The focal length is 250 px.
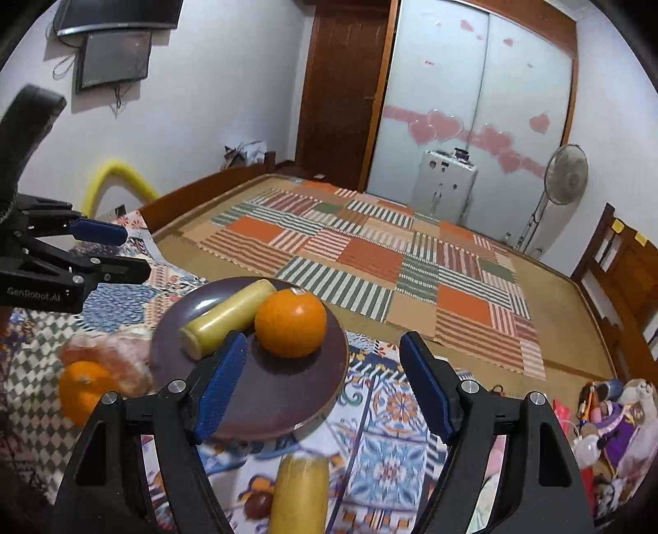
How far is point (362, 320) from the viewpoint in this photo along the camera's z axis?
1.838 ft

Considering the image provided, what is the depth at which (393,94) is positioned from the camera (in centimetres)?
152.0

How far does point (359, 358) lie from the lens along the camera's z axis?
25.8 cm

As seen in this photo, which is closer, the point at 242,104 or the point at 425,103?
the point at 425,103

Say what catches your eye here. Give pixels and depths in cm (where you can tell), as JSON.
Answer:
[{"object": "striped patchwork mat", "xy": [370, 255], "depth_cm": 78.1}, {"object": "yellow wrapped cylinder", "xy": [230, 316], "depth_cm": 23.3}, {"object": "fan", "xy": [564, 177]}, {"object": "plastic-wrapped fruit", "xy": [111, 357], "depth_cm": 16.6}, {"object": "dark round plate", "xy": [284, 394], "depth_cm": 20.3}]

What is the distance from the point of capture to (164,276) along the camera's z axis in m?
0.321

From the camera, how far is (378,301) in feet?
2.016

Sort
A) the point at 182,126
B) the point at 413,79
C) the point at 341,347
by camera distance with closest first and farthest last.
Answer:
the point at 341,347 < the point at 182,126 < the point at 413,79

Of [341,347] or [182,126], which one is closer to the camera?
[341,347]

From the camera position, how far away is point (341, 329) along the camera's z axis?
25.4 centimetres

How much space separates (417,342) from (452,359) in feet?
1.605

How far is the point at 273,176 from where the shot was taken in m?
1.286

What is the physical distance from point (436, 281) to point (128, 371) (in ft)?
2.493

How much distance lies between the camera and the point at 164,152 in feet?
3.915

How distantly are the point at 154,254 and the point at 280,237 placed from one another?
1.289 feet

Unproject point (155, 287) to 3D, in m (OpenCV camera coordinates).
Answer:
(-0.230, 0.020, 0.299)

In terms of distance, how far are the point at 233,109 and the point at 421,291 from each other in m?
1.868

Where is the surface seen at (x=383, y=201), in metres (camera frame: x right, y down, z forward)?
(0.305, -0.345, 1.185)
